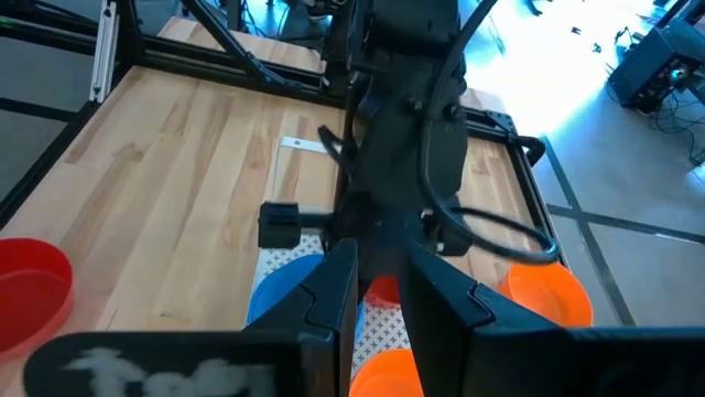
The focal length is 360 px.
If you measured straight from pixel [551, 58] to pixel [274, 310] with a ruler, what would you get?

3978 millimeters

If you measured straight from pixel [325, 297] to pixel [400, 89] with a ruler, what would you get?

146 millimeters

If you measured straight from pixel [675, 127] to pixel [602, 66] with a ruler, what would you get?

887 millimeters

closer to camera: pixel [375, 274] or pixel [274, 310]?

pixel [274, 310]

